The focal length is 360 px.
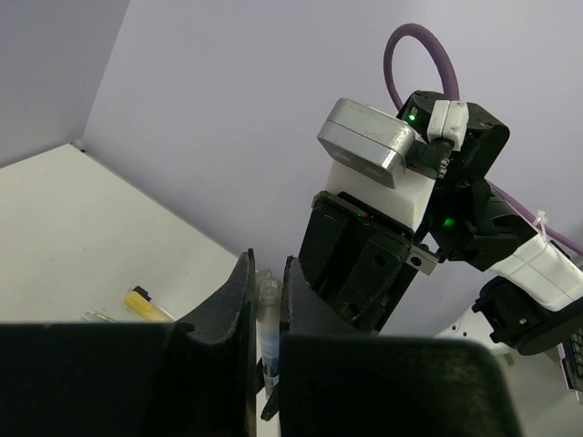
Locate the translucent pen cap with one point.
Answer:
(266, 296)

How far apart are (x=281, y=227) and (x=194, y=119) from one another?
299 mm

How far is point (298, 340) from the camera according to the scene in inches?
1.34

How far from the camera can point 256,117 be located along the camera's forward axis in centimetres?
71.4

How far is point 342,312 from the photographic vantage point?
0.655ft

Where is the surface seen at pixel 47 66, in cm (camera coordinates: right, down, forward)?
(-39.5, -25.2, 57.4)

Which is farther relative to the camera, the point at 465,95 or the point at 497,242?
the point at 465,95

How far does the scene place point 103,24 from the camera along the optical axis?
0.631 m

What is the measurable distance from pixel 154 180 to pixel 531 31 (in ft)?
2.554

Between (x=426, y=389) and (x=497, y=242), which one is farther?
(x=497, y=242)

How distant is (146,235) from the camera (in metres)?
0.703

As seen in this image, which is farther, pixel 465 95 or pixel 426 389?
pixel 465 95

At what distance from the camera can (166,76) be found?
70.5cm

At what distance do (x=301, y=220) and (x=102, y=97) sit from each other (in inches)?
19.65

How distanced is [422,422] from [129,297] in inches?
24.21

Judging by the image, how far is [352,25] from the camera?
61.3 cm

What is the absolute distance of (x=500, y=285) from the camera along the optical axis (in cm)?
46.2

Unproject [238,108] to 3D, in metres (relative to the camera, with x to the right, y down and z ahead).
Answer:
(-0.104, -0.224, 0.711)
